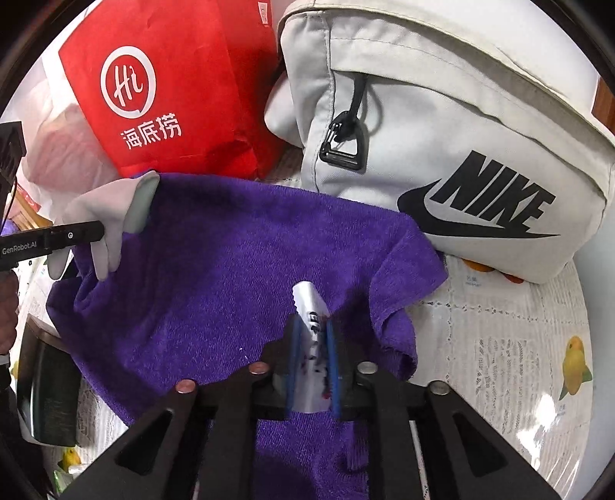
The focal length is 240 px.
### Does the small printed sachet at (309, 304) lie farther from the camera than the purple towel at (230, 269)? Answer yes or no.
No

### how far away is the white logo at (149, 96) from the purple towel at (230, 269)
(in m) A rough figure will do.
~0.18 meters

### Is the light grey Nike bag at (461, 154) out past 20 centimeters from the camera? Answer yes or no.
No

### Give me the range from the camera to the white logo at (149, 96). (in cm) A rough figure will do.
Its depth is about 14 centimeters.

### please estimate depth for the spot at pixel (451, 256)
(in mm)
Maybe 180 millimeters.

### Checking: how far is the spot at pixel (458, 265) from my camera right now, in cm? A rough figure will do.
Somewhere near 17 centimeters.

